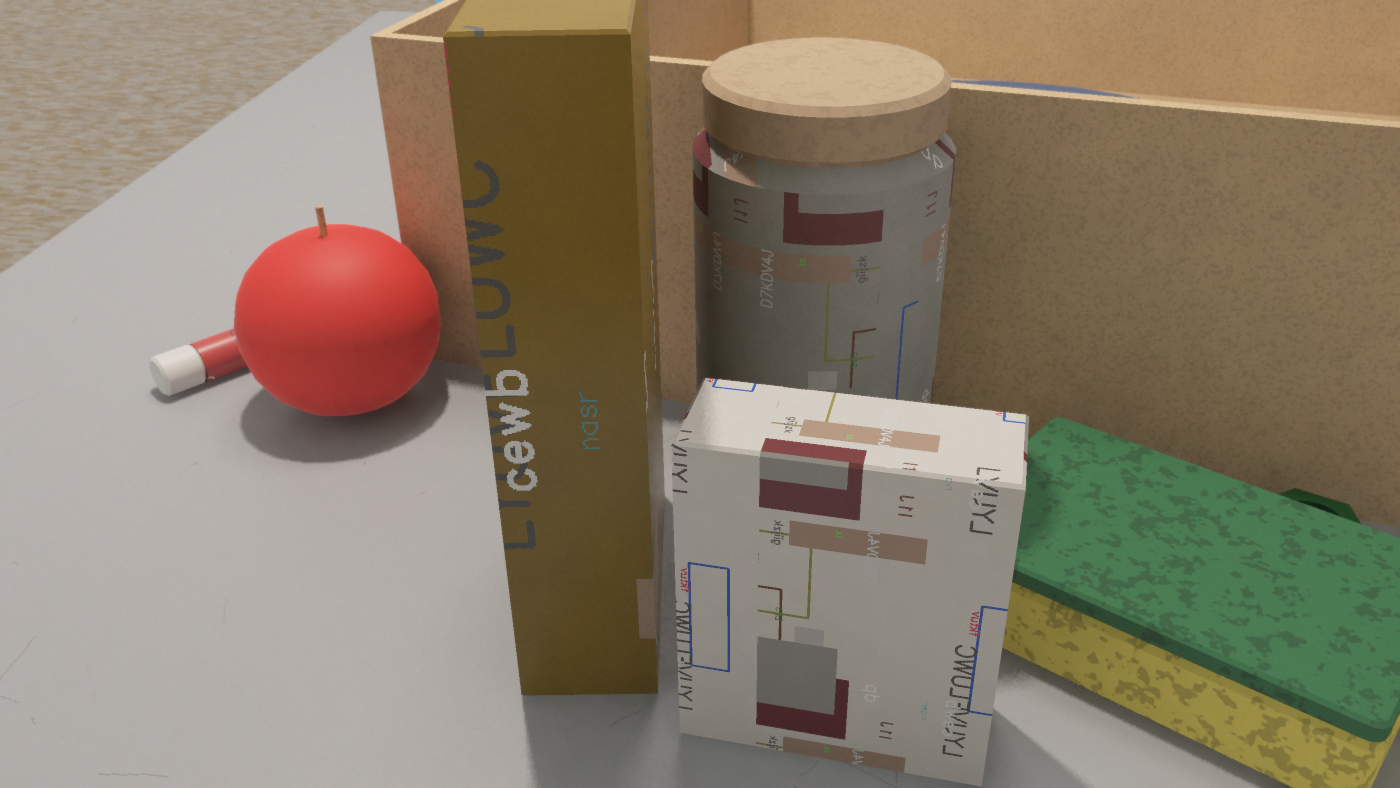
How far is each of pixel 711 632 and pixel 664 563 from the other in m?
0.078

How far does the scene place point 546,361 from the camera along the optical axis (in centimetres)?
26.6

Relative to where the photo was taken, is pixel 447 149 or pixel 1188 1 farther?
pixel 1188 1

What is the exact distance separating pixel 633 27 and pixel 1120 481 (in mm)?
190

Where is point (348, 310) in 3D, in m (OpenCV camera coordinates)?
(-0.112, -0.026, 0.396)

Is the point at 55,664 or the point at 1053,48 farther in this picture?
the point at 1053,48

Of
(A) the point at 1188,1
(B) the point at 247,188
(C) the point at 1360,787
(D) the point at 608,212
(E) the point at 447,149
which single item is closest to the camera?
(D) the point at 608,212

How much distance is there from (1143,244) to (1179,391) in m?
0.049

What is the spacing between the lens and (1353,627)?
292mm

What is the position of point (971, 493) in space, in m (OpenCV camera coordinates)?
(0.054, 0.020, 0.249)

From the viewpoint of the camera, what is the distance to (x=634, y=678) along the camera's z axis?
12.33 inches

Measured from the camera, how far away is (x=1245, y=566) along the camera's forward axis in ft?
1.021

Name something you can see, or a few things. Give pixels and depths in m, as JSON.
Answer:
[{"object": "box", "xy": [567, 326], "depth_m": 0.261}]

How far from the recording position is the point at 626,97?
0.775 feet

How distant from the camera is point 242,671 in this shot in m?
0.326

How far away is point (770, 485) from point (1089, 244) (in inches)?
6.05

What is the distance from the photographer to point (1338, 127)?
1.061ft

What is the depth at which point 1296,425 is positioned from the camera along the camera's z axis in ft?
1.204
